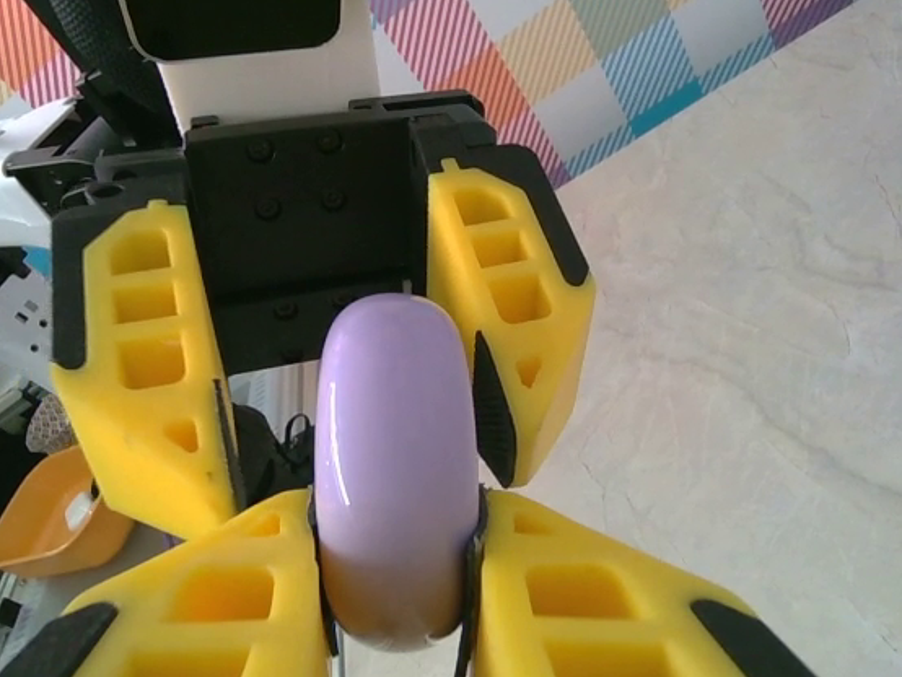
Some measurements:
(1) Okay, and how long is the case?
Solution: approx. 0.042 m
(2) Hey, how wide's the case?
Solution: approx. 0.019 m
